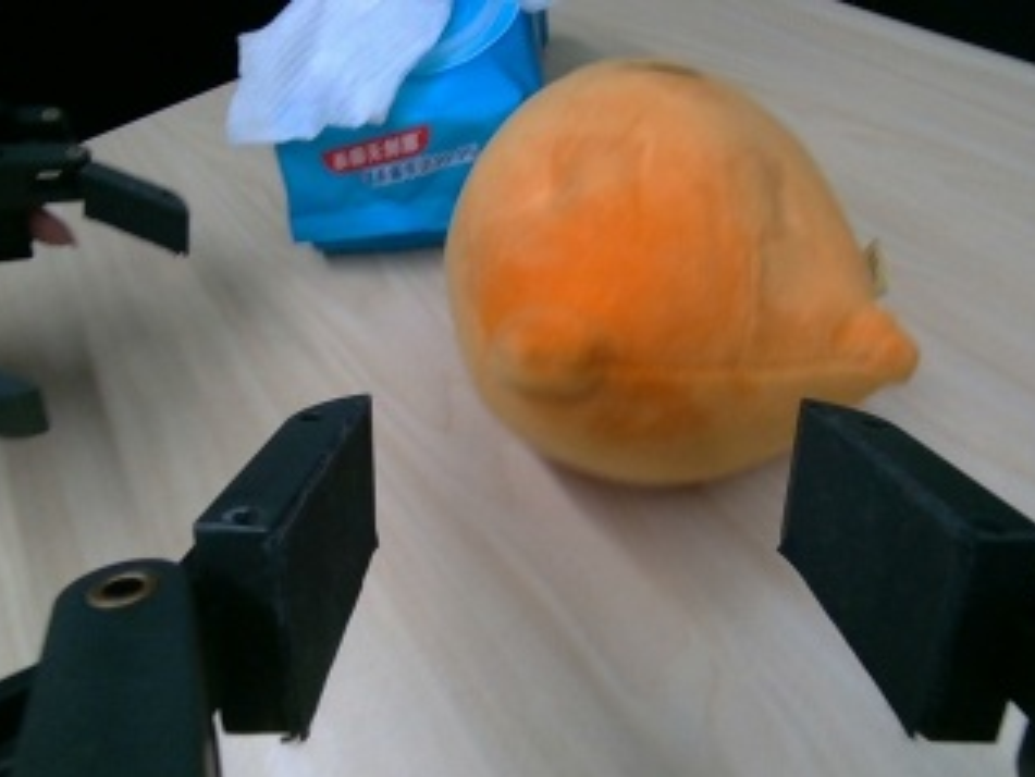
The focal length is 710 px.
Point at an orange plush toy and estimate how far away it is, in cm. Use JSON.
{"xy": [661, 279], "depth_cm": 16.5}
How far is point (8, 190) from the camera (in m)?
0.252
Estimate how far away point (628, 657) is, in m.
0.200
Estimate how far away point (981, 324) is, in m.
0.260
